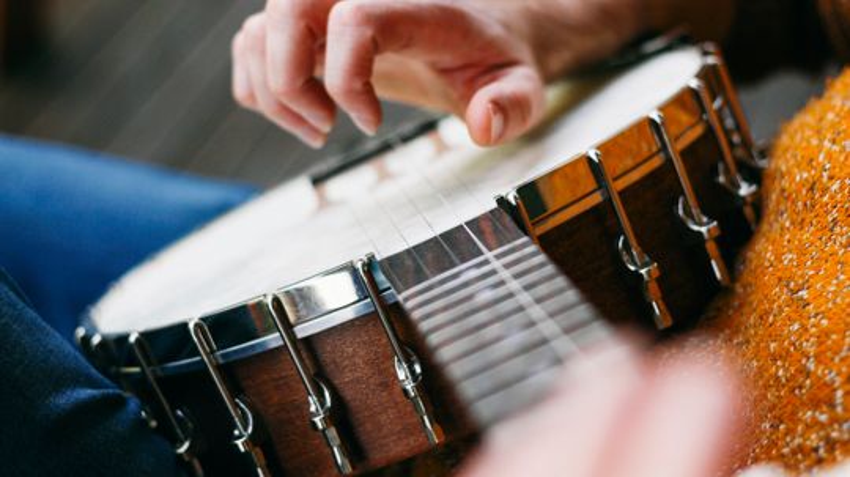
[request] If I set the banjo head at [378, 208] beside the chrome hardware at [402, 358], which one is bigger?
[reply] the banjo head
